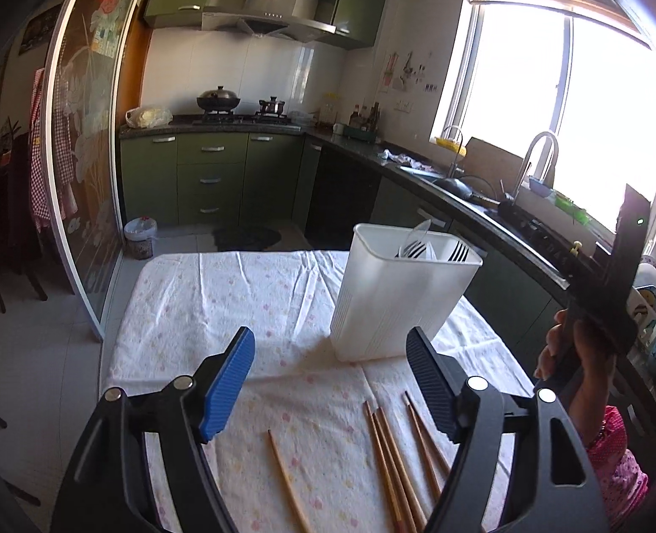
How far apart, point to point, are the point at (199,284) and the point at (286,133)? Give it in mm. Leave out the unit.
1536
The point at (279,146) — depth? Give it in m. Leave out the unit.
1.629
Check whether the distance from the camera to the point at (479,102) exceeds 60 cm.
yes
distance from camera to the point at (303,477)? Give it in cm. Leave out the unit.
18.1
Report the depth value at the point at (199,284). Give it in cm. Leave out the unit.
36.4
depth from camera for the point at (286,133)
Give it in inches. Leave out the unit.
62.5
